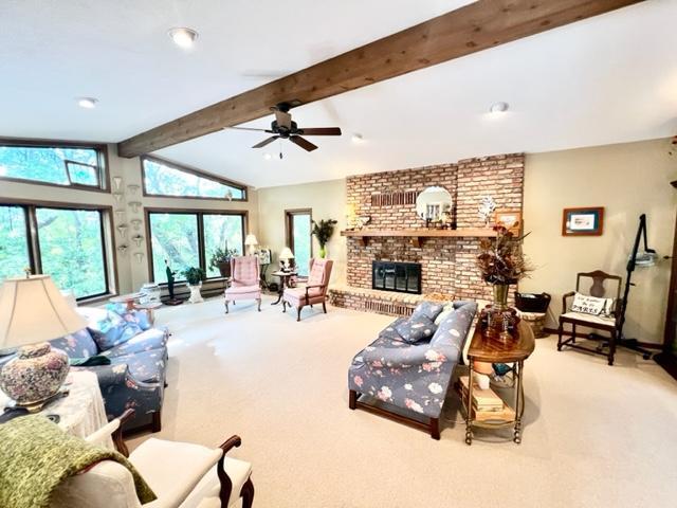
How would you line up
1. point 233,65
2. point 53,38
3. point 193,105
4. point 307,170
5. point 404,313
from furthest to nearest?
point 307,170
point 404,313
point 193,105
point 233,65
point 53,38

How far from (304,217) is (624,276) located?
568cm

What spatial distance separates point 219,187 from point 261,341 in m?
4.48

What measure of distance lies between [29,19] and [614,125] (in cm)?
543

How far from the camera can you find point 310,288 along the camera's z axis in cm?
552

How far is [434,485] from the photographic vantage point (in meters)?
1.91

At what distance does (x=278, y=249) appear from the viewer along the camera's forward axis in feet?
25.2

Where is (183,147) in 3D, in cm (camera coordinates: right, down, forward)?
(-293, -201, 573)

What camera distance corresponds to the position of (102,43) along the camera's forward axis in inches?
90.2

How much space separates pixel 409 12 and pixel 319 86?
100 cm

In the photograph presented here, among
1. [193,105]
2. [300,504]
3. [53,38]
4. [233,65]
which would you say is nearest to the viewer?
[300,504]

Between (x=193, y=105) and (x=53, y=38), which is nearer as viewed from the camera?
(x=53, y=38)

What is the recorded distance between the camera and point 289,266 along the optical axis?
7.01m

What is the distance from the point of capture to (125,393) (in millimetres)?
2268

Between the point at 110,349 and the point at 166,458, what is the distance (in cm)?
216

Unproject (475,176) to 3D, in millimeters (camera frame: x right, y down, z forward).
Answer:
(2145, -1217, 4754)

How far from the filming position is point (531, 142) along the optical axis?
4.12 metres

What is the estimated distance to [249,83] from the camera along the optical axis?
3.25 metres

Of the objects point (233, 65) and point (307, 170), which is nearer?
point (233, 65)

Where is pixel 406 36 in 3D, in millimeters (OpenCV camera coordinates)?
(541, -1723, 2406)

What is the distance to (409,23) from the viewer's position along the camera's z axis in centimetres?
234

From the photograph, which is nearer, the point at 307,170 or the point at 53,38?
the point at 53,38

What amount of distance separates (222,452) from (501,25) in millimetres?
3001
